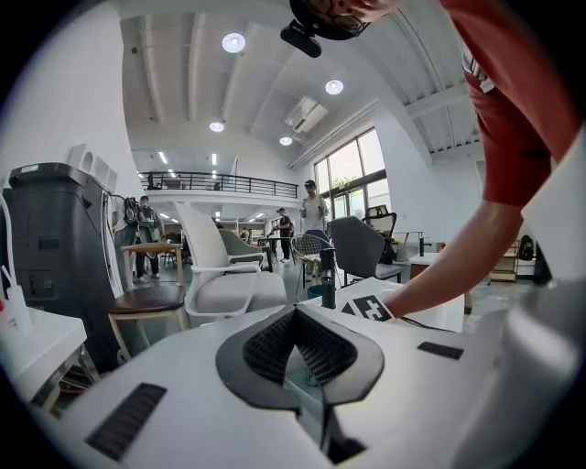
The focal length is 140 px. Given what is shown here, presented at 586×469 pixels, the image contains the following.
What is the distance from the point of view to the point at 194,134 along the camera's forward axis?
14.022ft

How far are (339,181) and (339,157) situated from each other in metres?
1.049

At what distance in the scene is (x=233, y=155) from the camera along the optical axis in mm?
5288

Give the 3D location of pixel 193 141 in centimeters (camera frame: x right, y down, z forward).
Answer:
(-406.5, -400.9, 437.3)

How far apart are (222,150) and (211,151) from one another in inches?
20.07

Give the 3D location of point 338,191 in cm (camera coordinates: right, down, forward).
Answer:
(180.9, -175.5, 502.2)

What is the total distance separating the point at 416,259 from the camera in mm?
945

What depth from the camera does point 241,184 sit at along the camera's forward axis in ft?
18.238

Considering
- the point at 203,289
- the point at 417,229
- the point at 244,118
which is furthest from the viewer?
the point at 244,118

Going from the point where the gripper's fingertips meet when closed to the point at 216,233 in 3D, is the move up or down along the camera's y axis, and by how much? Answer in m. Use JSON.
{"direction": "up", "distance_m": 0.084}

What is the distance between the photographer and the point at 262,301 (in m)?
0.581

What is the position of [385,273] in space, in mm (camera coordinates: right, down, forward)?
(639, 246, 823)

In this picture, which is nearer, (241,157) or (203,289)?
(203,289)

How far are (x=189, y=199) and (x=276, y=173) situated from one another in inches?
160.14

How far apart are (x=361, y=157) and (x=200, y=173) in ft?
19.994

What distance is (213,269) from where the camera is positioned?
48.4 centimetres

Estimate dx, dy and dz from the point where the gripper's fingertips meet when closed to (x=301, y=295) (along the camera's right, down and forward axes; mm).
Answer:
(127, 696, 1596)

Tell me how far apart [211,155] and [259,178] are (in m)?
2.337

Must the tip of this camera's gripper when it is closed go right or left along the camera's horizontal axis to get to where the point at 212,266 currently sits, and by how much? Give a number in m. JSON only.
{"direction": "left", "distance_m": 0.410}

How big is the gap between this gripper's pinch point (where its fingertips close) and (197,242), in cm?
64.0

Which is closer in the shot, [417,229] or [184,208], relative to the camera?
[184,208]

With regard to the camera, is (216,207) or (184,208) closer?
(184,208)

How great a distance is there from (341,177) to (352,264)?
16.066 feet

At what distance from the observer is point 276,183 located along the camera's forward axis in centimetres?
634.1

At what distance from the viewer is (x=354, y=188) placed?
14.291 ft

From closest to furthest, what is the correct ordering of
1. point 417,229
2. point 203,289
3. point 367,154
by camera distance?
point 203,289, point 417,229, point 367,154

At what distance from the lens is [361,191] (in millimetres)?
4213
